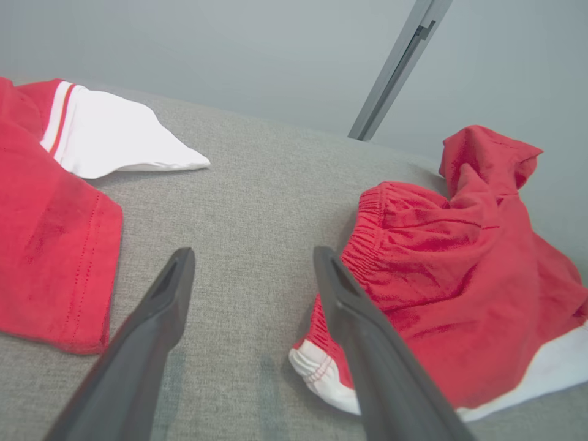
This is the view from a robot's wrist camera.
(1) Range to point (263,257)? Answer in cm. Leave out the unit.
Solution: 20.0
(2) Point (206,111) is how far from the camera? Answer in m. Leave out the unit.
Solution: 0.343
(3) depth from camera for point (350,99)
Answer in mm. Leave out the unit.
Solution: 666
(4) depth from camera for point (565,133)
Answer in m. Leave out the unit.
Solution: 0.812
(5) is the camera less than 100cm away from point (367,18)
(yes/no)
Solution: Yes.
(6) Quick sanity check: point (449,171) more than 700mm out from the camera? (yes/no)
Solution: No.
